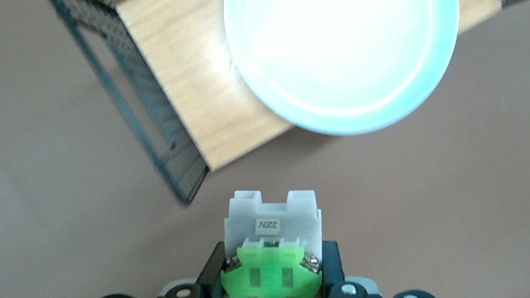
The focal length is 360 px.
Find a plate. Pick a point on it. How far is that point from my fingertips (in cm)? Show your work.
Where the fingertips would meet: at (277, 261), depth ≈ 16.4 cm
Plate: at (341, 6), depth ≈ 29.7 cm
Ahead = object depth − fingertip depth = 29.7 − 16.4 = 13.3 cm
Right of the fingertips ≈ 4.4 cm
Down from the fingertips ≈ -16.1 cm
Total distance = √(ahead² + right² + down²) = √(13.3² + 4.4² + (-16.1)²) = 21.3 cm
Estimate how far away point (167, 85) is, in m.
0.282
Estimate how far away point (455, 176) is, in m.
0.493
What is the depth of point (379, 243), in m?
0.488
